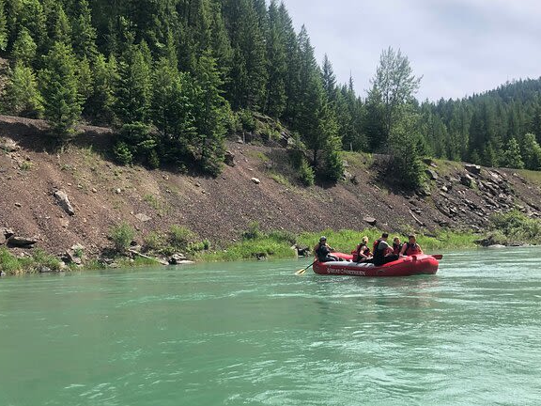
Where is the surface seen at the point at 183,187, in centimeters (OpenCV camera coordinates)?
(-652, -116, 3534)

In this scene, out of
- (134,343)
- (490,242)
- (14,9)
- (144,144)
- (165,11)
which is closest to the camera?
(134,343)

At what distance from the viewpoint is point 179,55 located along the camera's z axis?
6012 centimetres

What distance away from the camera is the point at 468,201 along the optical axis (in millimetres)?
53340

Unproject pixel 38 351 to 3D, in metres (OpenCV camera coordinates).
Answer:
(-4.31, 2.77, 8.63)

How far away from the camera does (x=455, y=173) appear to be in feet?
192

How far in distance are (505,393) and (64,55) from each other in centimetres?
4081

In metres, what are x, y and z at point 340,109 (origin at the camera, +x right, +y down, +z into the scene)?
(10.76, -14.41, 73.97)

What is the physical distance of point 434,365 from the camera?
7.58 m

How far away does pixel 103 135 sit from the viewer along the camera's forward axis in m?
35.8

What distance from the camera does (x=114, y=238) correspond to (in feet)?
88.8

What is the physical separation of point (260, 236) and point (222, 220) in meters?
2.99

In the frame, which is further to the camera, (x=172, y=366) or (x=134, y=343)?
(x=134, y=343)

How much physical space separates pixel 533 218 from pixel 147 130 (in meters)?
44.2

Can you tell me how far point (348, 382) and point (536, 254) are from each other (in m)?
29.3

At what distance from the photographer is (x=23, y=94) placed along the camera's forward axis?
120 feet

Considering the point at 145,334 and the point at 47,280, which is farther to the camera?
the point at 47,280

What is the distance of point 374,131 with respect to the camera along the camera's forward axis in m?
61.8

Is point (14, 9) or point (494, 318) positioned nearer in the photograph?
point (494, 318)

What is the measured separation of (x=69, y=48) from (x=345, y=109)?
4264cm

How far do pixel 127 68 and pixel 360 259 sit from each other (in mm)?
23871

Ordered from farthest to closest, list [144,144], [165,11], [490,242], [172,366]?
[165,11] > [490,242] > [144,144] > [172,366]

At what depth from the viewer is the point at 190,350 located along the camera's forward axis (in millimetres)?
8682
